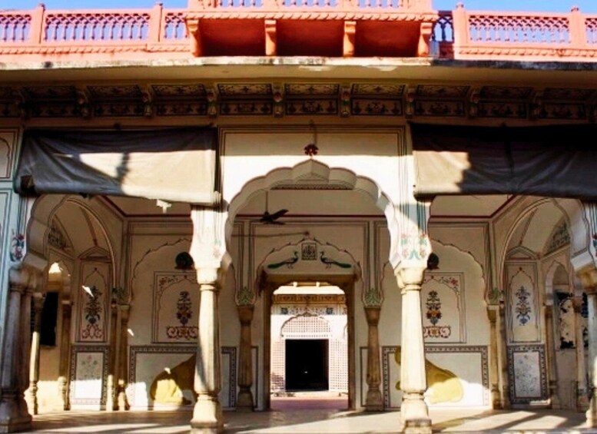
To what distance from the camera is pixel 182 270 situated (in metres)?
12.6

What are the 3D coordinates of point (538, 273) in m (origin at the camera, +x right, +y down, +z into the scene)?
(4.29, 1.00, 12.60)

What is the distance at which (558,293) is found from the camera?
12.5 meters

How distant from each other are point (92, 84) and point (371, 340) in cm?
632

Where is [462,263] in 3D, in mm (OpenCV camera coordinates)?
(2931, 822, 12602)

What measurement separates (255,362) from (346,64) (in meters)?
6.21

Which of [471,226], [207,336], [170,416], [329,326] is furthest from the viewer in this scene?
[329,326]

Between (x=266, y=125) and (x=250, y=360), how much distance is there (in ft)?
16.4

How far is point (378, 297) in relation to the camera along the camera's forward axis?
1198 cm

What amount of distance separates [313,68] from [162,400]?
6.91 m

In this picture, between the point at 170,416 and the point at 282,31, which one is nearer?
the point at 282,31

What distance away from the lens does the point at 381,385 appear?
11.9 m

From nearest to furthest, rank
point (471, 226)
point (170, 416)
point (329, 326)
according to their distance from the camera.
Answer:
point (170, 416), point (471, 226), point (329, 326)

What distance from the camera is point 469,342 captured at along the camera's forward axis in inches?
483

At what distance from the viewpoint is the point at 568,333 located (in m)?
12.2

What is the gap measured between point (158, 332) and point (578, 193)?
24.2ft

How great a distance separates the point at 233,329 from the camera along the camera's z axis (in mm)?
12234

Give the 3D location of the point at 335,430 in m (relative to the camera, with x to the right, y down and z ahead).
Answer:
(0.42, 2.45, 8.12)

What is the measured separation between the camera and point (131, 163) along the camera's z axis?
8305 mm

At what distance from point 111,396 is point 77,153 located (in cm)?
518

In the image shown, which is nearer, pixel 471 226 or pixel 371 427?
pixel 371 427

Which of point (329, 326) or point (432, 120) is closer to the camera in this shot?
point (432, 120)

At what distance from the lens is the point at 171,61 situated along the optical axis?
301 inches
